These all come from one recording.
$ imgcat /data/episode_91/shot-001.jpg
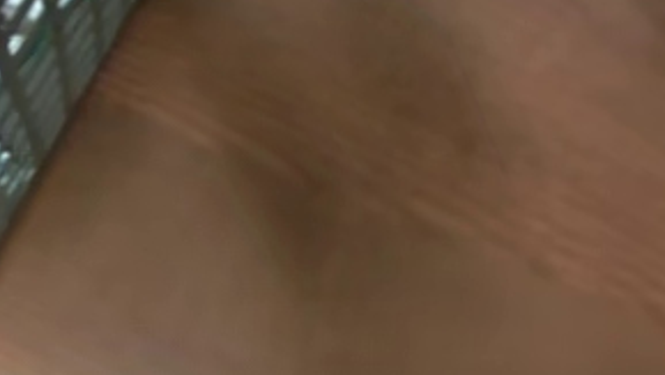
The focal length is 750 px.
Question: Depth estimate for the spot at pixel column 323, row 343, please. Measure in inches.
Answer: approx. 18.7 inches

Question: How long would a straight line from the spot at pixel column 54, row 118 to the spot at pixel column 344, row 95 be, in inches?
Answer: approx. 8.1 inches

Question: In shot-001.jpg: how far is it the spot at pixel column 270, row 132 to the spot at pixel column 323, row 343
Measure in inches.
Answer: approx. 5.7 inches

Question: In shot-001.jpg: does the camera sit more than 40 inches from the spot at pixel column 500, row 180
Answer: no

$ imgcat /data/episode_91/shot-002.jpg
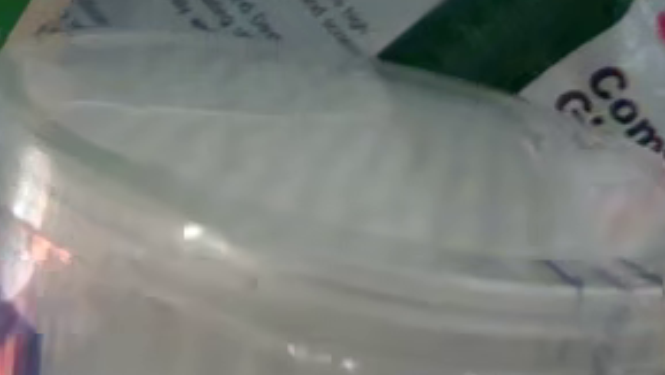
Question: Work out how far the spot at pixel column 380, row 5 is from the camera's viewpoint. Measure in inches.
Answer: approx. 4.6 inches

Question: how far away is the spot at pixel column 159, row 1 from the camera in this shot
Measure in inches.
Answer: approx. 4.4 inches

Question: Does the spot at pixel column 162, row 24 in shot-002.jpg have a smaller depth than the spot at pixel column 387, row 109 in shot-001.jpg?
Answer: yes

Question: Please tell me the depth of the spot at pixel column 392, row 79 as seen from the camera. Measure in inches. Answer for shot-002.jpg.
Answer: approx. 4.7 inches

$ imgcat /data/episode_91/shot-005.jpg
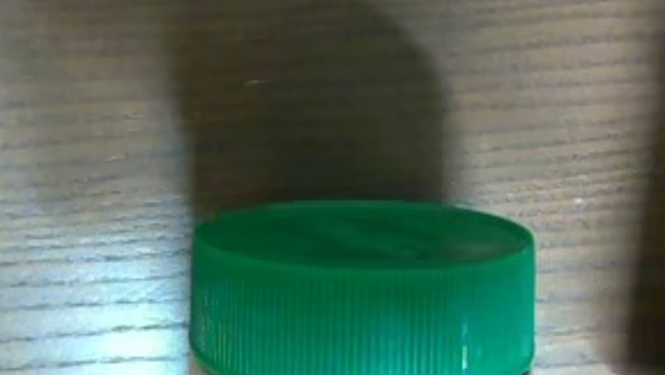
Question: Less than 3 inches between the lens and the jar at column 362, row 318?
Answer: no

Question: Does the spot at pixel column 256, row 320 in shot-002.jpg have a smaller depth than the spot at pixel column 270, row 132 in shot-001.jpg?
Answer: yes

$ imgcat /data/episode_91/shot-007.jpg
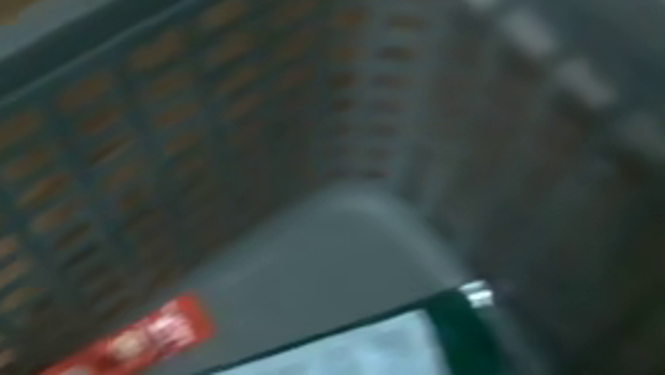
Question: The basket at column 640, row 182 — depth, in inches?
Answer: approx. 13.3 inches

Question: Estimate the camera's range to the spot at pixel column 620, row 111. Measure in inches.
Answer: approx. 12.9 inches

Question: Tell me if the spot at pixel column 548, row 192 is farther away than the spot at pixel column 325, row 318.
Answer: no

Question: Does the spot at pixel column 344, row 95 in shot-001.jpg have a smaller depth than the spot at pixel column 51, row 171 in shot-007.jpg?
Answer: no

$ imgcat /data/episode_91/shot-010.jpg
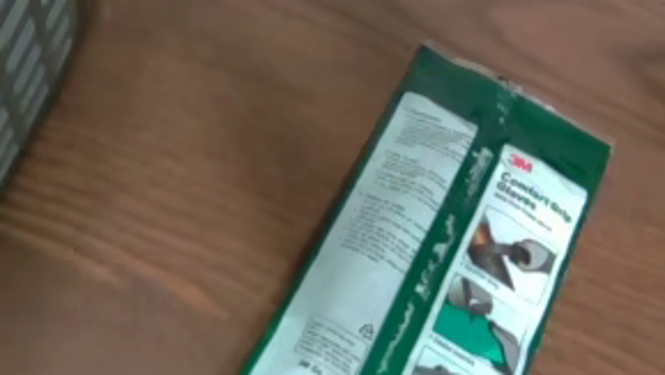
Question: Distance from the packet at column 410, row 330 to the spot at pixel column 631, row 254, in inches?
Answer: approx. 6.2 inches

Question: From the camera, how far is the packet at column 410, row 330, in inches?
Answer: approx. 15.8 inches

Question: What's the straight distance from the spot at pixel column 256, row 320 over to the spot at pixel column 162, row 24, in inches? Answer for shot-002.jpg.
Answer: approx. 2.8 inches

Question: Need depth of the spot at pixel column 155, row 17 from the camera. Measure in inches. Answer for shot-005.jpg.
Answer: approx. 6.6 inches

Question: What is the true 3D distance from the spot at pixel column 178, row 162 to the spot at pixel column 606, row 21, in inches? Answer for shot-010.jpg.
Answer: approx. 12.1 inches

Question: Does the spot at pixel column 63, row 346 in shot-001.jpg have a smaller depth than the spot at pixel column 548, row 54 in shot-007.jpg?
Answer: no

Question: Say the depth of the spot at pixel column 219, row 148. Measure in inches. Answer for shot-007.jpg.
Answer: approx. 16.4 inches

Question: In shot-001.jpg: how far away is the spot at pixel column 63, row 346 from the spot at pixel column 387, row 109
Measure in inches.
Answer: approx. 10.5 inches

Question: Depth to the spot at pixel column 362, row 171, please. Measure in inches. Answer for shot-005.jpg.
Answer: approx. 7.1 inches

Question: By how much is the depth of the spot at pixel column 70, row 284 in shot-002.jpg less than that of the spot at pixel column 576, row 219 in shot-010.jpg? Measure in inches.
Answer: 15.6 inches

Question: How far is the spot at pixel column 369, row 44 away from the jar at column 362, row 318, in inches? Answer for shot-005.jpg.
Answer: approx. 3.1 inches

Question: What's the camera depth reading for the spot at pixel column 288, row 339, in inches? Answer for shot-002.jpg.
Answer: approx. 2.3 inches

